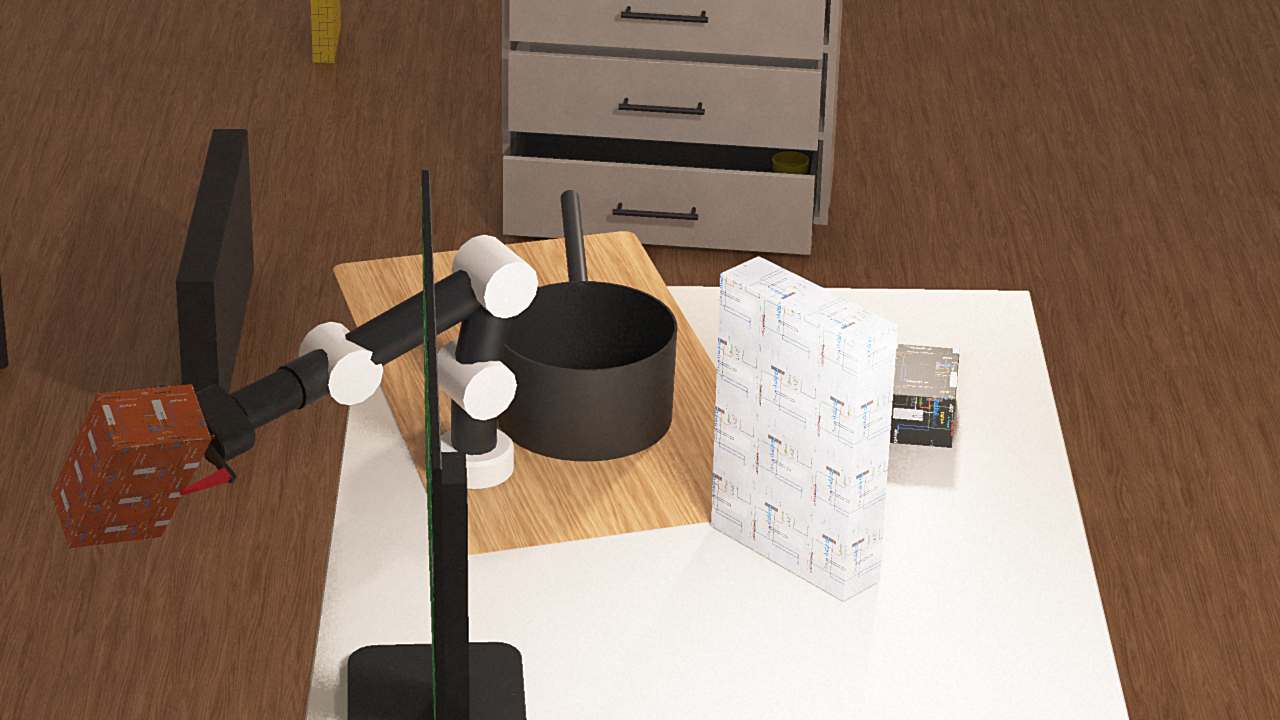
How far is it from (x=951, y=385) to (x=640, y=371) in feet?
1.139

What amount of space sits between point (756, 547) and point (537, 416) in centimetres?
29.9

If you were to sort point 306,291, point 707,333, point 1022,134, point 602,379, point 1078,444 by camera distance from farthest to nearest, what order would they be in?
point 1022,134 > point 306,291 > point 1078,444 > point 707,333 > point 602,379

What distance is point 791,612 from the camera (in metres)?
3.217

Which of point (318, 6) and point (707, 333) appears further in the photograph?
point (318, 6)

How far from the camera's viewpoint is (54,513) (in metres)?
4.829

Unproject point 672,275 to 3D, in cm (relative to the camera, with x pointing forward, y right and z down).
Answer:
(551.9, 5.6, -14.6)

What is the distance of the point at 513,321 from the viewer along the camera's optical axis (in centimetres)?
353.9

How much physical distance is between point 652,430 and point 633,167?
207.6 centimetres

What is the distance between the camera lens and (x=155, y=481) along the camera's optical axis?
3150 mm

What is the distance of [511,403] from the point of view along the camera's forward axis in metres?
3.463

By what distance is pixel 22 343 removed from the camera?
527.2cm

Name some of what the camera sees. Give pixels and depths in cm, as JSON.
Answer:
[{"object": "pot", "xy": [589, 341], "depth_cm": 360.1}]

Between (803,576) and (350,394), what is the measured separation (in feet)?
1.670

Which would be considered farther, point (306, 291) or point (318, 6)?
point (318, 6)

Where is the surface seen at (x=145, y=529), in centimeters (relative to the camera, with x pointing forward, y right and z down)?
(322.6, -49.9, 17.1)

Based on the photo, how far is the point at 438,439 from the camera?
103.73 inches

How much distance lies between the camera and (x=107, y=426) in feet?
10.114
